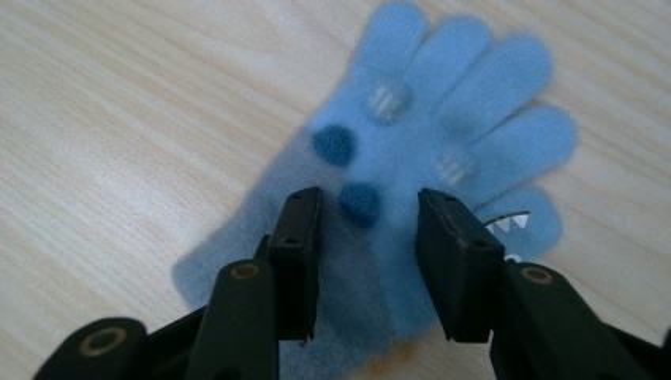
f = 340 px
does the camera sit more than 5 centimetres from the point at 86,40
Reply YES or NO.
YES.
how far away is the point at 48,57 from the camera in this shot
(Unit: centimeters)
12 centimetres.
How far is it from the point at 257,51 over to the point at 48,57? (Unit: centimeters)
7 centimetres.
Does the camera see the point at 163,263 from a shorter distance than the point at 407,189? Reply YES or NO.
NO.
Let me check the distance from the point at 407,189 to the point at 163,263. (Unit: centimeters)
8 centimetres.
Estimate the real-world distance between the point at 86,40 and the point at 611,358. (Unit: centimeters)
16 centimetres.
